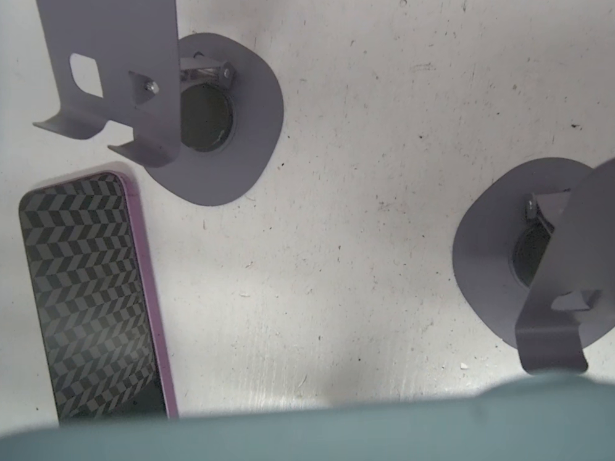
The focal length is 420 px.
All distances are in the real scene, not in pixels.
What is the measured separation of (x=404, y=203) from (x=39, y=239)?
21.2cm

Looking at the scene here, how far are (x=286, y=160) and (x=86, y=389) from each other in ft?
0.550

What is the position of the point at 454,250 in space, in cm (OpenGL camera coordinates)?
(7.3, -0.9, -20.4)

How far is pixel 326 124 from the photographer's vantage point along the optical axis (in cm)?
21.9

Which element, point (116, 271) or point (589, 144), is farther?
point (116, 271)

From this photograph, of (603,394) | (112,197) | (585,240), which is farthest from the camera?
(112,197)

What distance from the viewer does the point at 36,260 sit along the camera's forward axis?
9.75 inches

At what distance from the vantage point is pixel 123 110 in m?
0.169

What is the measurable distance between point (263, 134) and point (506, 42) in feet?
0.421

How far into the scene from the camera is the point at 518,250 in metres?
0.195

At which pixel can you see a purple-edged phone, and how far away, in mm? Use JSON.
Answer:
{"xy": [92, 294], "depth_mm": 238}

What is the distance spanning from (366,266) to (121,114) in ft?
0.430

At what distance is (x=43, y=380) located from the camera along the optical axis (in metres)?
0.250

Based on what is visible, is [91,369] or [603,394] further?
[91,369]

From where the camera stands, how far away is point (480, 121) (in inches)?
8.07

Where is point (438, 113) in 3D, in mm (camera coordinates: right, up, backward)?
(66, 55, -209)

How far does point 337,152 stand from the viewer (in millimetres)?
218

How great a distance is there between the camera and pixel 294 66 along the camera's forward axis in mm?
223
